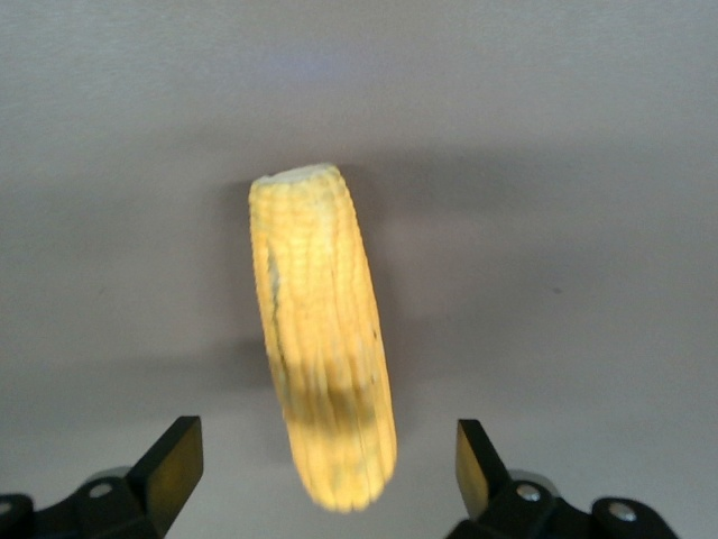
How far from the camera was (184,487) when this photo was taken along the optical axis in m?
0.135

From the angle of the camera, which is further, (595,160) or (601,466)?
(601,466)

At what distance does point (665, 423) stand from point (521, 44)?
0.243 meters

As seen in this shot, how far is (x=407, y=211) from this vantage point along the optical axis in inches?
7.83

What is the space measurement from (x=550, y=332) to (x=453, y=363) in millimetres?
55

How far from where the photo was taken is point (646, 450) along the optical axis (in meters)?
0.274

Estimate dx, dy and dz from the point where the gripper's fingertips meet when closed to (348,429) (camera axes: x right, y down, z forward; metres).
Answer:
(0.005, 0.007, 0.019)

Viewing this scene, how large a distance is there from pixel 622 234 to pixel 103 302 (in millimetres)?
251

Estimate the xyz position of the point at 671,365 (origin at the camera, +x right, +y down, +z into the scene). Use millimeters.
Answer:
(182, 55, 252)

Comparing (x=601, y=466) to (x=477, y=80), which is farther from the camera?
(x=601, y=466)

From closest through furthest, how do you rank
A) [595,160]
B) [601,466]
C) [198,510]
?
[595,160] < [198,510] < [601,466]

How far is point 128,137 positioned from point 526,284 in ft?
0.634

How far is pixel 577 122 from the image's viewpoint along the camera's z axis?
19.5cm

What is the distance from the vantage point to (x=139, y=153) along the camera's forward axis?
0.175m

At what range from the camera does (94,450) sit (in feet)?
0.722

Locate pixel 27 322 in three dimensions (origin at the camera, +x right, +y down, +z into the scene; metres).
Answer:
(-0.150, 0.023, 0.192)

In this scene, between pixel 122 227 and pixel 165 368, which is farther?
pixel 165 368

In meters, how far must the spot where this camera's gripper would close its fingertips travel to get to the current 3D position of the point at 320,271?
0.060

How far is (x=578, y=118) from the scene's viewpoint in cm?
19.4

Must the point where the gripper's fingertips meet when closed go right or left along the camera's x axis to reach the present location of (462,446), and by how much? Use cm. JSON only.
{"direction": "right", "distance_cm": 4.3}

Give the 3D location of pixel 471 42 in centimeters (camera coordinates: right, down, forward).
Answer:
(4.5, -9.4, 17.7)

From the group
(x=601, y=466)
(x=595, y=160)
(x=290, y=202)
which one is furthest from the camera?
(x=601, y=466)

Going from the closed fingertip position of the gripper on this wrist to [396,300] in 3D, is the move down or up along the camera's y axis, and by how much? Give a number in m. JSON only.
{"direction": "up", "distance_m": 0.045}

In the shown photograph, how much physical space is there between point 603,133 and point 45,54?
231mm

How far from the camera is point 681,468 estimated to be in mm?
284

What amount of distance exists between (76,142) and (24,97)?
2.2cm

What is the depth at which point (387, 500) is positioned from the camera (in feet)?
0.851
